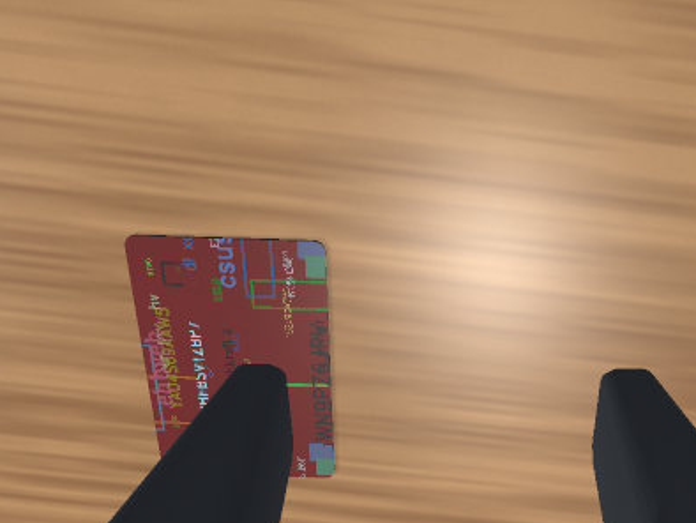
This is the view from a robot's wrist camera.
When you look at this picture and think about how far things are from the camera, which would you say is nearer, the card at <230, 324> or the point at <449, 45>?
1: the point at <449, 45>
2: the card at <230, 324>
1: the point at <449, 45>
So how far away from us is the point at <163, 424> in this picture?
1: 53.2 centimeters
2: 7.4 centimeters
3: 14.3 centimeters
4: 27.6 centimeters
4: 27.6 centimeters
Estimate the distance between the camera and the point at <322, 156>.
1: 11.0 centimeters
2: 22.5 centimeters
2: 22.5 centimeters
Estimate depth: the point at <423, 509>.
1: 28.6 centimeters
2: 19.6 centimeters
3: 9.2 centimeters
4: 13.4 centimeters
1: 28.6 centimeters
Depth to the point at <209, 366>, please.
1: 5.1 centimeters
2: 8.8 centimeters
3: 15.3 centimeters
4: 26.3 centimeters
4: 26.3 centimeters
